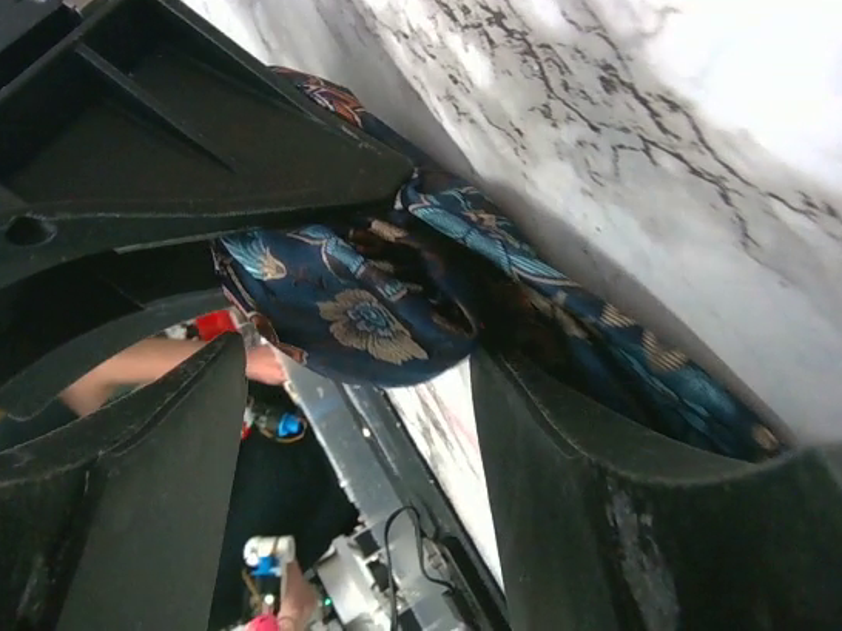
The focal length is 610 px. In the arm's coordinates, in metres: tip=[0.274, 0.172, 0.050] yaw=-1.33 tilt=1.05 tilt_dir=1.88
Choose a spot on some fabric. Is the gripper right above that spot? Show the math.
Fabric: at (383, 300)
Going straight down, the gripper lands at: (485, 278)
Offset right in the image ≈ 0.006 m, ignoring height (the point only appears left of the landing spot because of the viewpoint)
Offset up in the image ≈ 0.023 m, ignoring height (the point only appears below the landing spot because of the viewpoint)
Image right, in the arm's axes = (cos(yaw), sin(yaw)) = (cos(-1.33), sin(-1.33)) = (0.238, -0.971)
Image up, in the arm's axes = (-sin(yaw), cos(yaw)) = (0.971, 0.238)
Move = offset right × image right + offset up × image up = 0.006 × (0.238, -0.971) + 0.023 × (0.971, 0.238) = (0.024, 0.000) m
Target = tip + move = (0.274, 0.172) + (0.024, 0.000) = (0.298, 0.172) m
Distance to move = √(0.024² + 0.000²) = 0.024 m
Lined up (within 0.02 m)? 0.024 ≥ 0.02, so no
